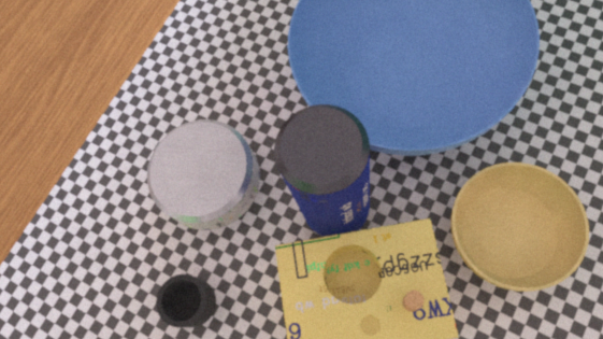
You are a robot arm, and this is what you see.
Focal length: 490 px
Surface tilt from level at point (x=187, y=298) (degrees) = 0
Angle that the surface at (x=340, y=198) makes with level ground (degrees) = 90
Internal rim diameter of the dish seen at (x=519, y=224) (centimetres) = 8.7
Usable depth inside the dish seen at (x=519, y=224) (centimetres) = 2.6
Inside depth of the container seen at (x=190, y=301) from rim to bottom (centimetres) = 2.3
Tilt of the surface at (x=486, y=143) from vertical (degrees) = 90
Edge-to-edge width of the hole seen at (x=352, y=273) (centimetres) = 4.0
